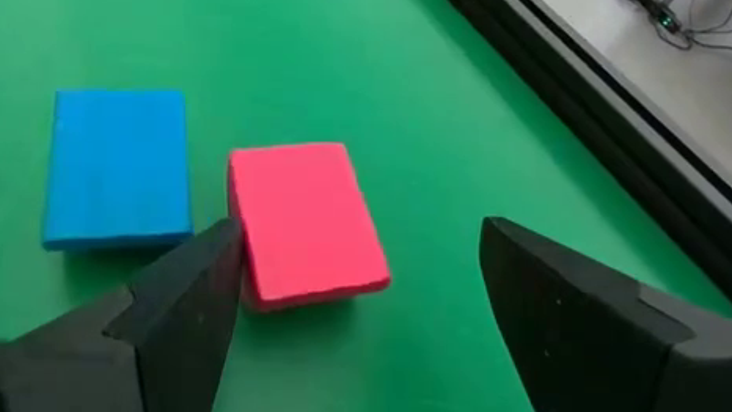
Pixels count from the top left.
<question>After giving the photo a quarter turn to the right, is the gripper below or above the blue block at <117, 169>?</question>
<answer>below</answer>
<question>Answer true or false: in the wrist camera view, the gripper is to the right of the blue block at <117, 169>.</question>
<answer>true</answer>
